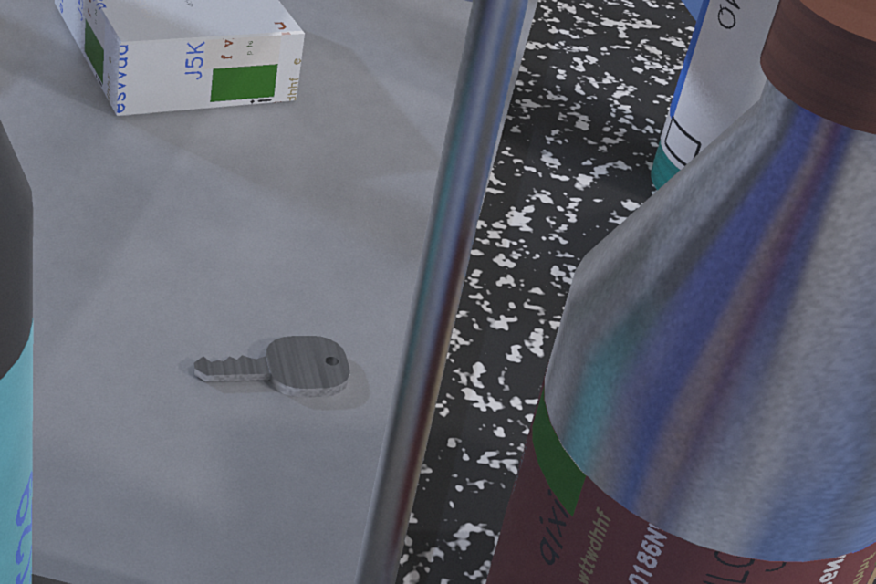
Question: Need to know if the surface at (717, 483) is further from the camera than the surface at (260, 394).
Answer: No.

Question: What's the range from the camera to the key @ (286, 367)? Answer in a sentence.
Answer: The photo places the key @ (286, 367) at a depth of 409 millimetres.

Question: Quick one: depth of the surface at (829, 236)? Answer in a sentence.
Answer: The camera's distance to the surface at (829, 236) comes out to 205 millimetres.

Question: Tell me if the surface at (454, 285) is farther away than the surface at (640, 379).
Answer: Yes.

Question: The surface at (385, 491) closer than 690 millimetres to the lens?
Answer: Yes.

